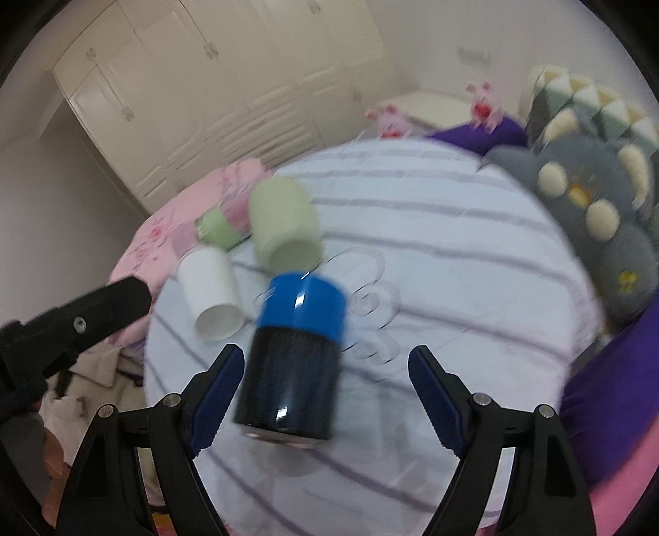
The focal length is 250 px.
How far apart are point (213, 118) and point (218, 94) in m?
0.192

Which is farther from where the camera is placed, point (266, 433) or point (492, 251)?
point (492, 251)

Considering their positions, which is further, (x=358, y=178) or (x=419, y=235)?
(x=358, y=178)

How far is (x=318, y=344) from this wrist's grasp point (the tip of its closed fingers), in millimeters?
24

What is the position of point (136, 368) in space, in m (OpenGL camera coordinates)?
(-0.657, -0.298, -0.671)

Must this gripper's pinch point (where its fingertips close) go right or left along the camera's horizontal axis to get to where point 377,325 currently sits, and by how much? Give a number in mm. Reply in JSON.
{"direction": "right", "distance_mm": 40}

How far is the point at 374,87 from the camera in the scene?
60.12 inches

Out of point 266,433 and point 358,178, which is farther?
point 358,178

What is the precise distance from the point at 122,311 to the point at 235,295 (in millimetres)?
167

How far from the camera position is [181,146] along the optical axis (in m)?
1.515

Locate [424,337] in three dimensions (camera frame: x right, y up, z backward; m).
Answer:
(0.072, -0.040, -0.171)

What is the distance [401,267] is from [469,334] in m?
0.086

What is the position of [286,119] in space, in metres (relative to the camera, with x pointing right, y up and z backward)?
(-0.282, 1.218, -1.607)

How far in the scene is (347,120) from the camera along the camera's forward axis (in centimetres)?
169.8

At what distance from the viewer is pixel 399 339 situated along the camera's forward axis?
0.179m

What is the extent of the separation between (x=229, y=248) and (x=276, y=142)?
1728 millimetres

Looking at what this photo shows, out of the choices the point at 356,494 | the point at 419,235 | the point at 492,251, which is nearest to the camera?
the point at 356,494

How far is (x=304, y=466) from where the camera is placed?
14.1 cm

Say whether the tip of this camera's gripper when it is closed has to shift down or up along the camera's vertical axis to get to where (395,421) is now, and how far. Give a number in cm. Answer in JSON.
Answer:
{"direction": "down", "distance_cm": 5.3}

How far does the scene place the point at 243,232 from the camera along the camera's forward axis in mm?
331

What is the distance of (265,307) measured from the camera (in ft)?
0.560

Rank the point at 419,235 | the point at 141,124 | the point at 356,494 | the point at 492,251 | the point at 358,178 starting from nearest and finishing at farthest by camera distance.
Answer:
the point at 356,494 → the point at 492,251 → the point at 419,235 → the point at 358,178 → the point at 141,124

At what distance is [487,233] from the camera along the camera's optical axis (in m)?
0.200

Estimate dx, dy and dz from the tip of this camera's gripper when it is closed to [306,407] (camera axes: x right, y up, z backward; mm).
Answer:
(-11, -33, -2)

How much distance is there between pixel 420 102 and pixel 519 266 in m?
1.509

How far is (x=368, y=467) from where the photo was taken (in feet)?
0.419

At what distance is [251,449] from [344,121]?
2088mm
